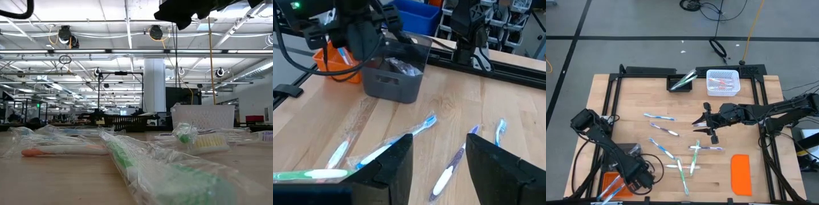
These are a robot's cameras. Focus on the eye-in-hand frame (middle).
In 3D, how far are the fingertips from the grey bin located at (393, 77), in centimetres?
roughly 32.0cm
